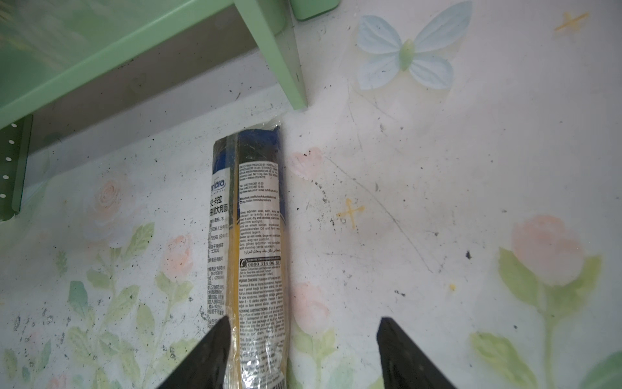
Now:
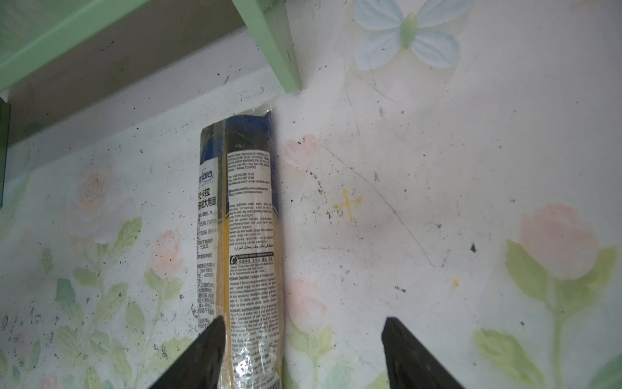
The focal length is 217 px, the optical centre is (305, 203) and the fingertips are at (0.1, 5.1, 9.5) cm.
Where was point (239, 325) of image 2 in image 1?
[248, 325]
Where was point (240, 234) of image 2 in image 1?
[249, 239]
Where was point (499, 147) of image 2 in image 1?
[491, 161]
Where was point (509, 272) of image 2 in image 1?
[501, 278]
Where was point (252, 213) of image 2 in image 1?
[261, 220]
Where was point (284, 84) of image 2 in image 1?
[292, 101]
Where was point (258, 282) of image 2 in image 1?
[266, 284]
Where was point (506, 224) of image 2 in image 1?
[498, 233]
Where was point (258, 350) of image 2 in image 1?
[265, 350]
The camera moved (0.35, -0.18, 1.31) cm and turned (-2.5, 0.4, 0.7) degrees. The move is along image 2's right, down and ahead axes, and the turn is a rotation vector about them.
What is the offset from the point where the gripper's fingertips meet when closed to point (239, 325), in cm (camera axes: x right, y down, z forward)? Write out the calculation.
Same point in image 1: (248, 325)
Lens distortion: small
Corrected for the turn = (248, 325) rotated by (2.5, -0.4, -0.7) degrees = (249, 314)
Disparity in y = 314 - 325 = -11 px
Pixels from centre = 314 - 203 = 111 px
Depth = (focal length · move down - pixels from centre · move ahead) / disparity = (217 · (-0.18) - 111 · 1.31) / (-11) = (-39.06 - 145.41) / (-11) = -184.47 / (-11) = 16.8 cm
Right of the camera ≈ -5.1 cm
Down from the camera ≈ 8.8 cm
Offset = (right, down, depth) - fingertips = (-5.1, 8.8, 16.8) - (0.1, 5.1, 9.5) = (-5.2, 3.7, 7.3) cm
Would closing now pinch that exact spot? no
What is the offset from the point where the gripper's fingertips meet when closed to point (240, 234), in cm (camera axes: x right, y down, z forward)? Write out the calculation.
Same point in image 1: (249, 239)
Lens distortion: small
Corrected for the turn = (249, 239) rotated by (2.5, -0.4, -0.7) degrees = (248, 230)
Disparity in x = 248 - 240 = 8 px, too small to triangulate
Depth ≈ 17.3 cm
Right of the camera ≈ -5.2 cm
Down from the camera ≈ 2.3 cm
Offset = (right, down, depth) - fingertips = (-5.2, 2.3, 17.3) - (0.1, 5.1, 9.5) = (-5.3, -2.8, 7.8) cm
Would closing now pinch that exact spot? no
